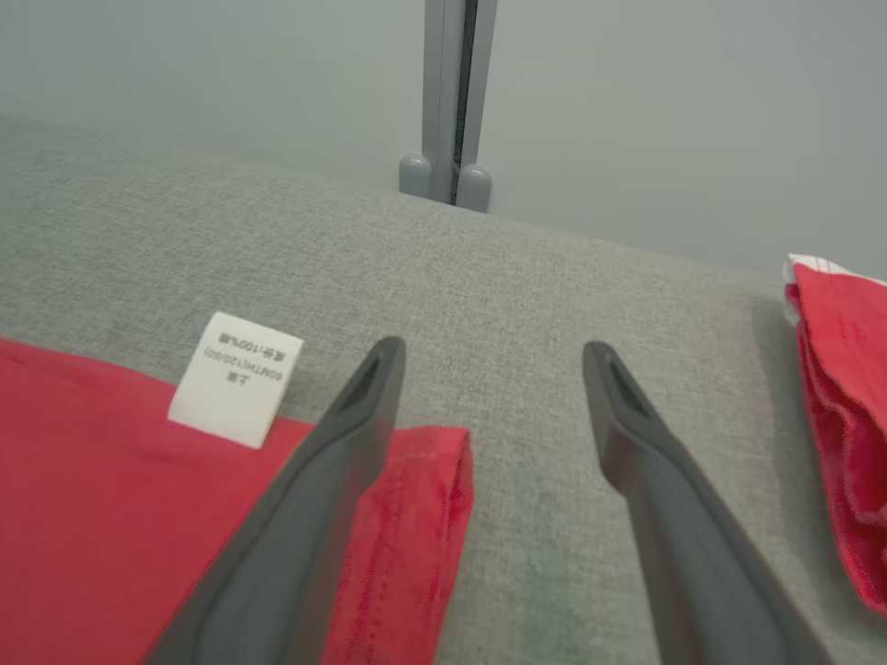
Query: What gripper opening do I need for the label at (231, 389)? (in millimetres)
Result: 25 mm wide.
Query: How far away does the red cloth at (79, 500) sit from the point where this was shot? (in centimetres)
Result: Roughly 10.5 cm.
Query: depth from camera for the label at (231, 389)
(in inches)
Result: 4.7 in from the camera.
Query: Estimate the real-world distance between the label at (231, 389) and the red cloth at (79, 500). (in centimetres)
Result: My estimate is 4.2 cm.
